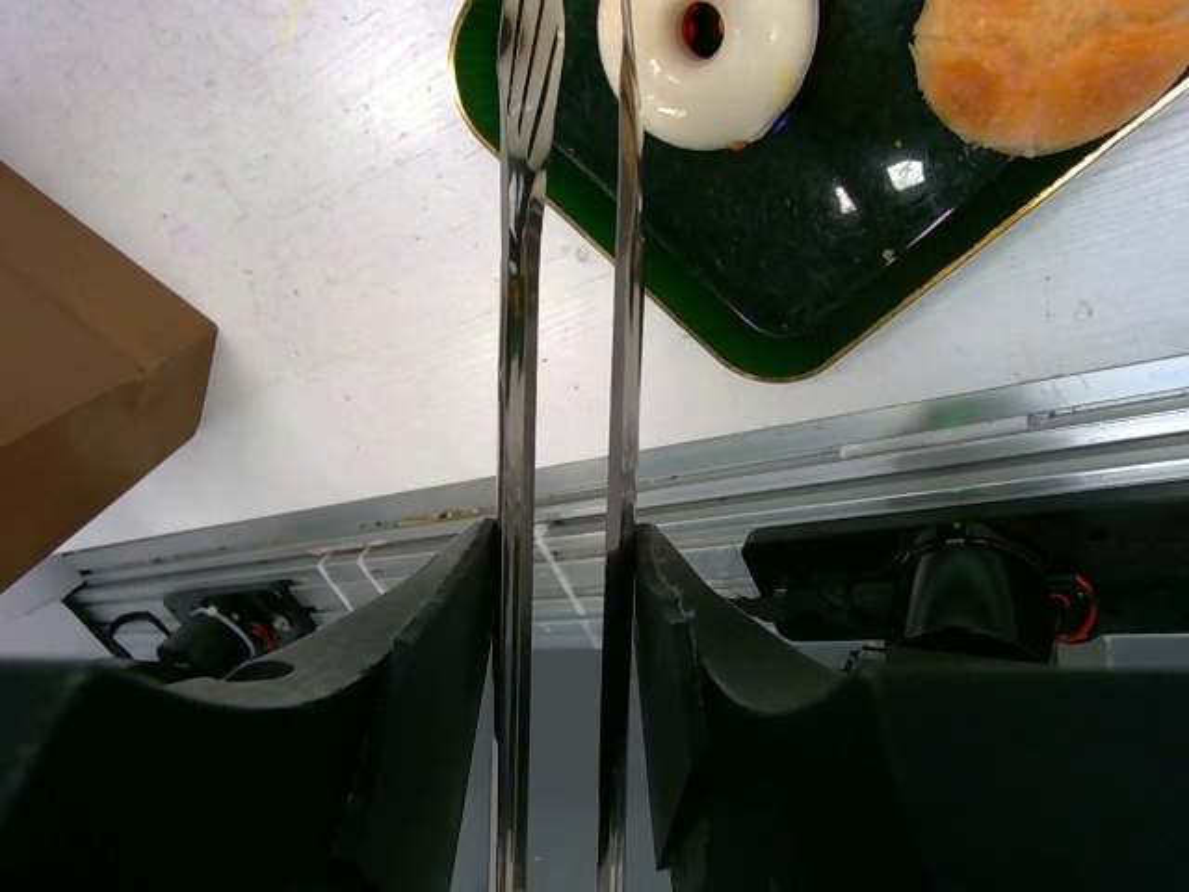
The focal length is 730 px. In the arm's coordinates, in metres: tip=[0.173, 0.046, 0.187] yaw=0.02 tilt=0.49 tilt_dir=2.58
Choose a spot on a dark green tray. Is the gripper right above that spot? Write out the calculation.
Dark green tray: pixel (773, 274)
Spot straight below the gripper: (564, 538)
Error right in the picture ≈ 0.004 m
Error up in the picture ≈ -0.006 m, ignoring height (the point only appears above the landing spot because of the viewpoint)
Picture right, in the arm's axes = (cos(yaw), sin(yaw)) = (cos(0.02), sin(0.02)) = (1.000, 0.020)
Picture up, in the arm's axes = (-sin(yaw), cos(yaw)) = (-0.020, 1.000)
Move = error right × picture right + error up × picture up = 0.004 × (1.000, 0.020) + (-0.006) × (-0.020, 1.000) = (0.004, -0.006) m
New position = tip + move = (0.173, 0.046) + (0.004, -0.006) = (0.177, 0.040) m
Length of the move = √(0.004² + (-0.006)²) = 0.007 m
Lined up (within 0.02 m)? 0.007 < 0.02, so yes
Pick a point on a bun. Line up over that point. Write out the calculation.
Bun: pixel (1030, 78)
Spot straight below the gripper: (564, 538)
Error right in the picture ≈ 0.068 m
Error up in the picture ≈ 0.073 m
Picture right, in the arm's axes = (cos(yaw), sin(yaw)) = (cos(0.02), sin(0.02)) = (1.000, 0.020)
Picture up, in the arm's axes = (-sin(yaw), cos(yaw)) = (-0.020, 1.000)
Move = error right × picture right + error up × picture up = 0.068 × (1.000, 0.020) + 0.073 × (-0.020, 1.000) = (0.067, 0.074) m
New position = tip + move = (0.173, 0.046) + (0.067, 0.074) = (0.240, 0.120) m
Length of the move = √(0.067² + 0.074²) = 0.100 m
Lined up before moving (within 0.02 m)? 0.100 ≥ 0.02, so no
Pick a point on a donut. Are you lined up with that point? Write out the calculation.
Donut: pixel (725, 64)
Spot straight below the gripper: (564, 538)
Error right in the picture ≈ -0.016 m, ignoring height (the point only appears right of the landing spot because of the viewpoint)
Error up in the picture ≈ 0.069 m
Picture right, in the arm's axes = (cos(yaw), sin(yaw)) = (cos(0.02), sin(0.02)) = (1.000, 0.020)
Picture up, in the arm's axes = (-sin(yaw), cos(yaw)) = (-0.020, 1.000)
Move = error right × picture right + error up × picture up = -0.016 × (1.000, 0.020) + 0.069 × (-0.020, 1.000) = (-0.017, 0.069) m
New position = tip + move = (0.173, 0.046) + (-0.017, 0.069) = (0.156, 0.115) m
Length of the move = √((-0.017)² + 0.069²) = 0.071 m
Lined up (within 0.02 m)? 0.071 ≥ 0.02, so no
